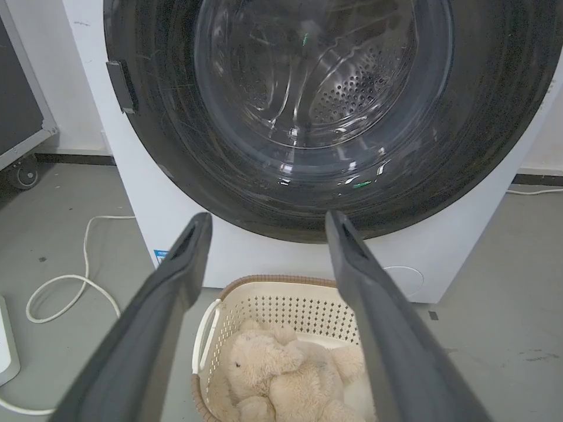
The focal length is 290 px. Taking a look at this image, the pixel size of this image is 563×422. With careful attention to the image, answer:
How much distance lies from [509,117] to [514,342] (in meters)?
0.508

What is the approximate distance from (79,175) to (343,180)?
108.1 centimetres

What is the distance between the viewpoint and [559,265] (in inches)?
28.51

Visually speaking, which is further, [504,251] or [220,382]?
[504,251]

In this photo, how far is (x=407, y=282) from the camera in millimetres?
568

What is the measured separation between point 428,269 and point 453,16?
41.4 centimetres

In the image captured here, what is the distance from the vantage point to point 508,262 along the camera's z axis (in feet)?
2.412

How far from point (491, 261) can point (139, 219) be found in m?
0.844

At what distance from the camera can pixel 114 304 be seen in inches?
24.72

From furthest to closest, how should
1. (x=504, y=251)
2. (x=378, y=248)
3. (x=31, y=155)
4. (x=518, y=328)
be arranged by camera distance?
(x=31, y=155), (x=504, y=251), (x=518, y=328), (x=378, y=248)

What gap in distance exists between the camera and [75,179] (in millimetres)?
1046

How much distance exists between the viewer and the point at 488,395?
50.0 centimetres

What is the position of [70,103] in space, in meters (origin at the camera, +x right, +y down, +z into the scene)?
(-0.745, -0.379, 0.966)

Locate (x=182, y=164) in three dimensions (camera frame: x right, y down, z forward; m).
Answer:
(-0.140, -0.064, 0.400)

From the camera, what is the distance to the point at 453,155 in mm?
350

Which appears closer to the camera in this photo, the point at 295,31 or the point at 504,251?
the point at 295,31

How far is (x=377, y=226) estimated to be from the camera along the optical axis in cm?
42.5

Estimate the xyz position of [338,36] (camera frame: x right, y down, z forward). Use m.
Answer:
(0.071, -0.220, 0.352)

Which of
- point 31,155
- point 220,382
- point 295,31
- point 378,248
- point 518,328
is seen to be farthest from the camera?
point 31,155

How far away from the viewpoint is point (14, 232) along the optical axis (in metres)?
0.822

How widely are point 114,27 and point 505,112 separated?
0.436m

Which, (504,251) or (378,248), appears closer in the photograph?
(378,248)

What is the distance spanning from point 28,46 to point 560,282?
1.654 m
